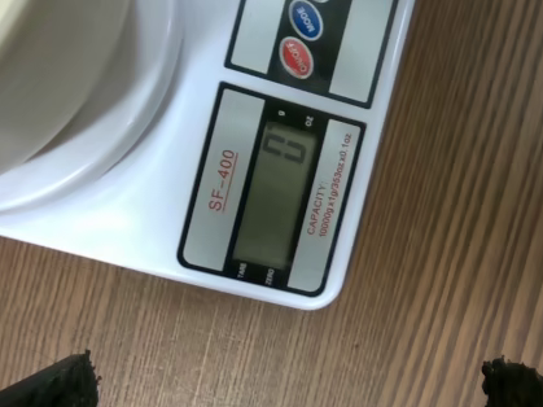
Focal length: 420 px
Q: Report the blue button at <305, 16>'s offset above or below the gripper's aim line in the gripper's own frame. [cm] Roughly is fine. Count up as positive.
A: 8
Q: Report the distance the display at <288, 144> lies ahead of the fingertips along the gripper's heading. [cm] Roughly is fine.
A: 8
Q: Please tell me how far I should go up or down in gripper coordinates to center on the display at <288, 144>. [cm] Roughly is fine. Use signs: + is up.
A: 3
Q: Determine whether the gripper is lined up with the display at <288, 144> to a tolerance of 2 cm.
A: No
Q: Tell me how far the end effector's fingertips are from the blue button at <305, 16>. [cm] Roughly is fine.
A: 13
